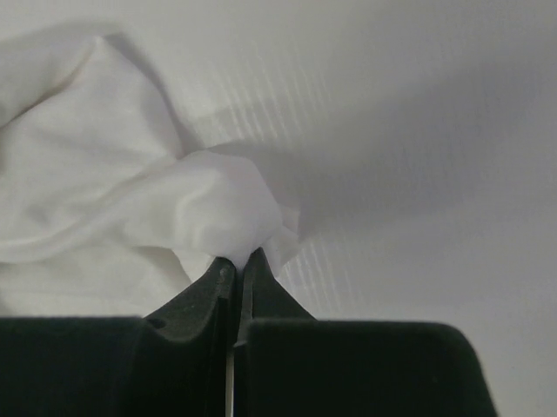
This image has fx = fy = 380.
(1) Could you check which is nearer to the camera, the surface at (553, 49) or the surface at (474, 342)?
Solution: The surface at (553, 49)
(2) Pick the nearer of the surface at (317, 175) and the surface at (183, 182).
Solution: The surface at (183, 182)
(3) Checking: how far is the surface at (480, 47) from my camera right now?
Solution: 164 mm
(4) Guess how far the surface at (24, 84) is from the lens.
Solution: 150 mm
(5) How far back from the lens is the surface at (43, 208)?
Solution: 160 mm
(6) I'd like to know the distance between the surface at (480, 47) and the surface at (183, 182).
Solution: 138 mm
